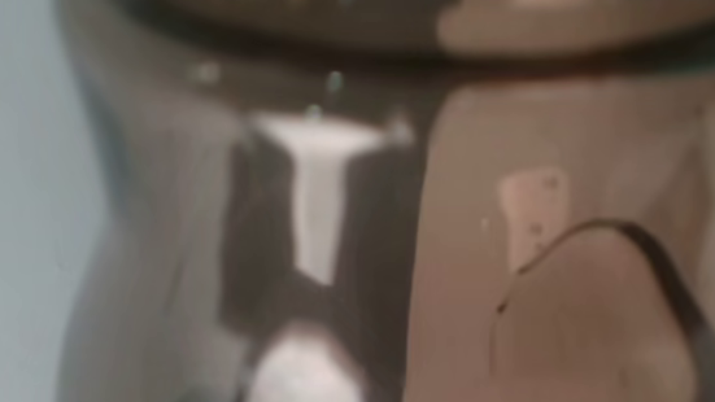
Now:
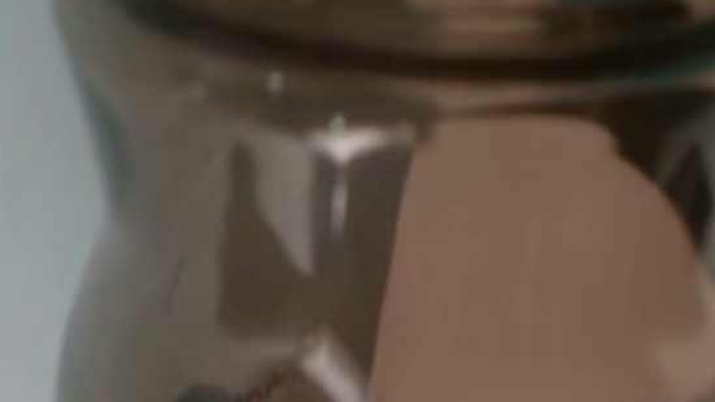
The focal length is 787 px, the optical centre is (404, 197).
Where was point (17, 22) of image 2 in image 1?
out of view
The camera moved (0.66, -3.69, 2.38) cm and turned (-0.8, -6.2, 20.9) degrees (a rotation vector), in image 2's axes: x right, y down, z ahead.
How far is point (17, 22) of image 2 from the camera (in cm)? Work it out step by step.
Same point in image 1: out of view, so can't triangulate
Depth by eye ~ 31.8 cm
